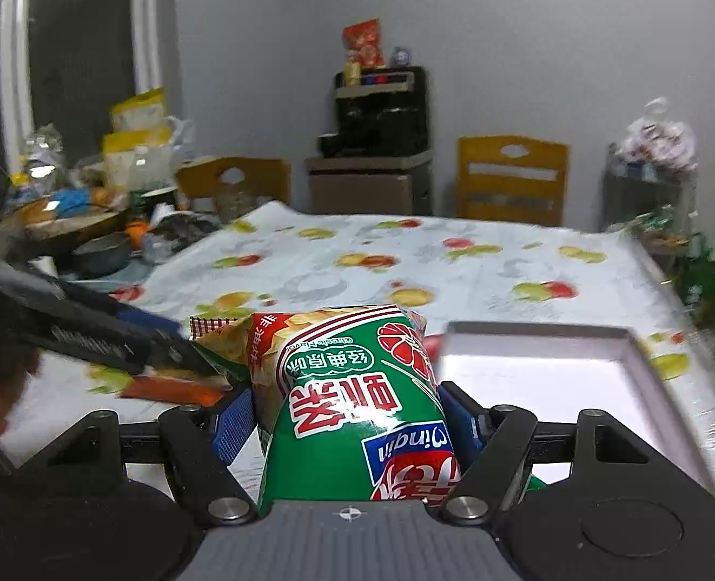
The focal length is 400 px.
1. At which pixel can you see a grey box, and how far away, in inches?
(538, 360), 14.0 inches
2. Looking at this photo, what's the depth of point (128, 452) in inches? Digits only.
3.2
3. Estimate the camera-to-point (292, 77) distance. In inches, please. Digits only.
66.2
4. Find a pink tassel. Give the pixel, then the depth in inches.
not in the image
